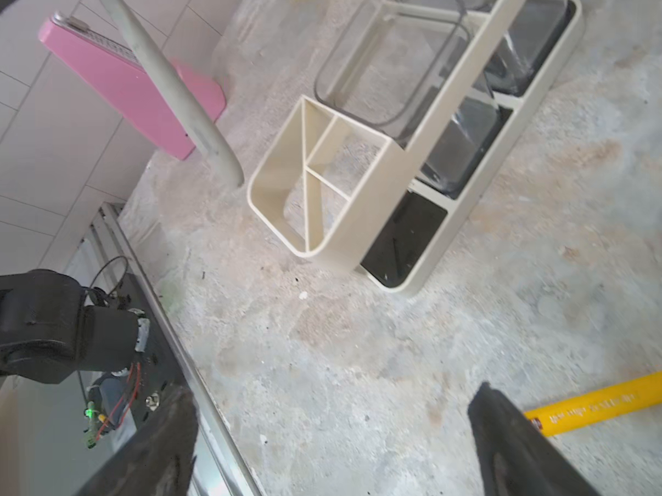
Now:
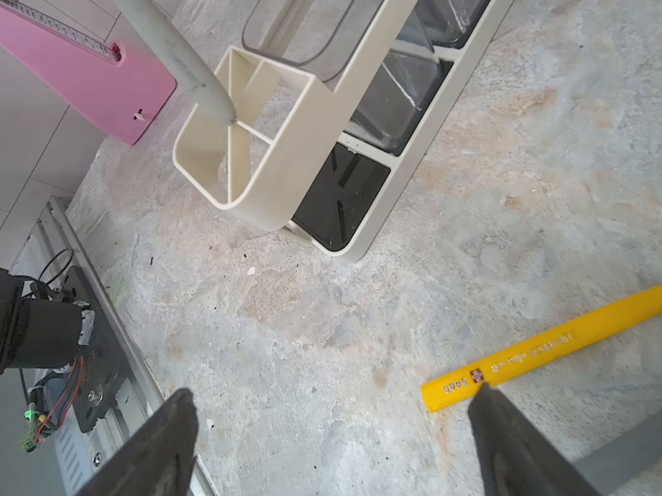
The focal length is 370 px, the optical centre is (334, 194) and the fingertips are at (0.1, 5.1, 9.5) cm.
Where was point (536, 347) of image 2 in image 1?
[597, 402]
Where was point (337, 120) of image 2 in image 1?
[406, 176]
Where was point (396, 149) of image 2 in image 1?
[453, 192]
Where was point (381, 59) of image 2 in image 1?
[449, 117]
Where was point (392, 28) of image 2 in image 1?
[462, 88]
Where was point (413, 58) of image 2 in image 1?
[472, 102]
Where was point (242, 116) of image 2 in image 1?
[314, 165]
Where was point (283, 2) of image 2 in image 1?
[351, 54]
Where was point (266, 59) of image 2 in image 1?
[340, 114]
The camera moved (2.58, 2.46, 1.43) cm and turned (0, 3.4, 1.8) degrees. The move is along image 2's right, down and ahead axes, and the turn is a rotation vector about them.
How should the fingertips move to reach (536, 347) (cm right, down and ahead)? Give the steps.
Match in image 1: (597, 402)
Lens distortion: small, but non-square pixels can throw off triangulation
Depth: about 17.9 cm
Right of the camera: about 9.8 cm
Down from the camera: about 6.9 cm
From the fingertips = (right, down, depth) - fingertips = (9.8, 6.9, 17.9) - (0.1, 5.1, 9.5) = (9.7, 1.8, 8.4) cm
Between the fingers? no
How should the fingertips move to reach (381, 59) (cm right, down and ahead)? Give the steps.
Match in image 1: (449, 117)
Lens distortion: small
Without the rotation = (449, 117) rotated by (0, -3.4, -1.8) degrees = (423, 115)
Disparity in y = 115 - 59 = 56 px
Pixels from centre = 115 - 194 = -79 px
Depth = (focal length * move down - pixels from centre * move ahead) / disparity = (370 * 2.46 - (-79) * 1.43) / 56 = (910.2 - (-112.97)) / 56 = 1023.17 / 56 = 18.3 cm
Right of the camera: about 2.3 cm
Down from the camera: about -6.2 cm
From the fingertips = (right, down, depth) - fingertips = (2.3, -6.2, 18.3) - (0.1, 5.1, 9.5) = (2.2, -11.3, 8.8) cm
Between the fingers? no
